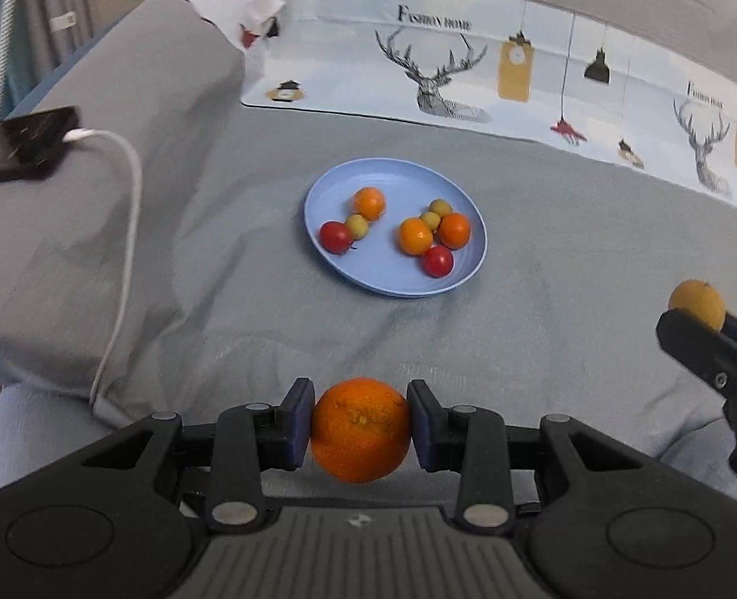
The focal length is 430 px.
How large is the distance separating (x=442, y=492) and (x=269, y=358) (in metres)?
0.179

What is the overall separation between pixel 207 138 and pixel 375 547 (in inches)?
19.26

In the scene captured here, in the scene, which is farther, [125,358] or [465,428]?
[125,358]

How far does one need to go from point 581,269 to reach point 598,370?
138mm

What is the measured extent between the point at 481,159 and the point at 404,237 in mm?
228

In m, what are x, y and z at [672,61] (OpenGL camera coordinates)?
(0.606, 0.463, -0.587)

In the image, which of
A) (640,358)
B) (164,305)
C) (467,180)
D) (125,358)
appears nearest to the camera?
(125,358)

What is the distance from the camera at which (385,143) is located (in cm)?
55.2

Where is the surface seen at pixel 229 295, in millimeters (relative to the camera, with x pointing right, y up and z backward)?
(-128, 3, -380)

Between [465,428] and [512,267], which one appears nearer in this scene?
[465,428]

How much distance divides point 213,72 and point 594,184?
562 millimetres

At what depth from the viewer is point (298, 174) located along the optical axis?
488mm

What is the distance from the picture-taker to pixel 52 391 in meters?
0.248

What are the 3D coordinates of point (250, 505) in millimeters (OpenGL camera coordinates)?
(-19, -34, -63)

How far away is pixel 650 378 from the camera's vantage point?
0.394 metres

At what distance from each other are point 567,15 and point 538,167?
316 mm

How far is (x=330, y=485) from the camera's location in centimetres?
30.3

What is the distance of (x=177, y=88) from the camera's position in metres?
0.367

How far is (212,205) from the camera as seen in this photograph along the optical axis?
43.4 cm

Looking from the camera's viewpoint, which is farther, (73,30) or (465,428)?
(73,30)

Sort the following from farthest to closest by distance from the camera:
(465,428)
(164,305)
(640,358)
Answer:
(640,358), (164,305), (465,428)

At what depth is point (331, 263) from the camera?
397mm

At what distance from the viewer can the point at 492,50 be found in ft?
2.059
